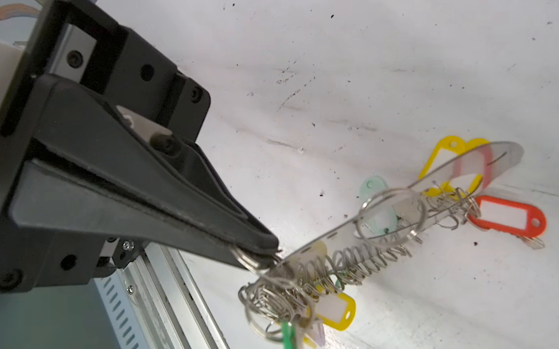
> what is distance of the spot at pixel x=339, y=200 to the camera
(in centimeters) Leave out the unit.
29.3
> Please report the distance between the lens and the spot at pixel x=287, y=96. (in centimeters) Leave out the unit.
33.9
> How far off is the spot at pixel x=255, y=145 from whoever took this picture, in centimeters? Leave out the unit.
34.7
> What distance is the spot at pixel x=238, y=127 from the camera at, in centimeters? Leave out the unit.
36.1
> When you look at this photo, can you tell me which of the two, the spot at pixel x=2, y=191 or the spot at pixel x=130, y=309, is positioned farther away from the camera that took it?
spot at pixel x=130, y=309
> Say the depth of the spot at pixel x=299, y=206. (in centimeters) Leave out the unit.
31.1
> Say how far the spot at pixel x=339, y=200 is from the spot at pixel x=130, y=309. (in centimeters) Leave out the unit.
27.8
